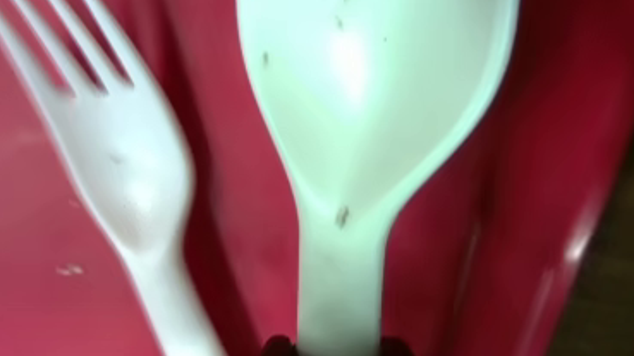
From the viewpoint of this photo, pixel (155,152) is 0.115m away.
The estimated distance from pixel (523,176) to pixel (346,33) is 0.054m.
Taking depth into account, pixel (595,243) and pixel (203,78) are 0.090m apart.
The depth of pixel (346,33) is 0.079m.
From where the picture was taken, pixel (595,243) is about 0.120m away.
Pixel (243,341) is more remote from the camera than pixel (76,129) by 0.026m.
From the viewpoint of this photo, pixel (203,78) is 0.108m away.
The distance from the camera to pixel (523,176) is 0.112m.
